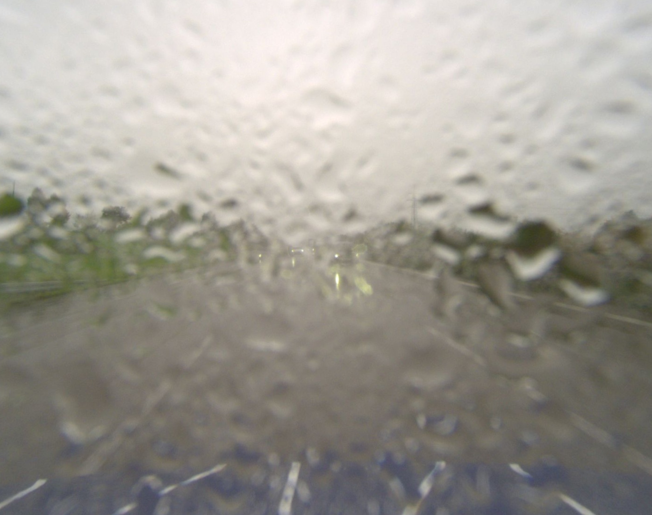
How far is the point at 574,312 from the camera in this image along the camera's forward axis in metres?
9.78

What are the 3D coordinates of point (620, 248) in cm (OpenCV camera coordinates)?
(712, -24, 1090)

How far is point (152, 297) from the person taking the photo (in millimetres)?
14056

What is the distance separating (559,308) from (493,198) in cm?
923

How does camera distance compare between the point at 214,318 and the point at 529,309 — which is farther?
the point at 529,309

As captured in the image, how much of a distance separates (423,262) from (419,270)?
579 mm

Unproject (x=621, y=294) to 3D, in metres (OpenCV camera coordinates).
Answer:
(7.20, 0.90, 11.01)

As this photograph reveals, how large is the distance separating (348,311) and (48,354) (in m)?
6.22

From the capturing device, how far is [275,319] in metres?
9.25

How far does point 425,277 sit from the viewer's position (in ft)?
63.4

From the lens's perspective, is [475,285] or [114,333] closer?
[114,333]

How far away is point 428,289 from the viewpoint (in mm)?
14617

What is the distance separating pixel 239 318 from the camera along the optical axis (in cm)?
943

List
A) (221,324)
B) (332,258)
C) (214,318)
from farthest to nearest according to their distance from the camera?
(332,258), (214,318), (221,324)

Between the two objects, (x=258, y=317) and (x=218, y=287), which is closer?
(x=258, y=317)

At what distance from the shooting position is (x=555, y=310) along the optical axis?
33.2 feet

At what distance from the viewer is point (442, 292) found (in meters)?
13.8

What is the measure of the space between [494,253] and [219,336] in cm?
1211

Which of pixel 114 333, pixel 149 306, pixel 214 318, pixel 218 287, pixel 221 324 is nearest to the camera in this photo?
pixel 114 333

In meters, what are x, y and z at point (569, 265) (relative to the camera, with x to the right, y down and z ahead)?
(6.83, 0.21, 12.55)

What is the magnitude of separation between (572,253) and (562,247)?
336 millimetres

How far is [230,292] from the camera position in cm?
1526

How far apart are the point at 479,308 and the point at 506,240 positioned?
620 cm
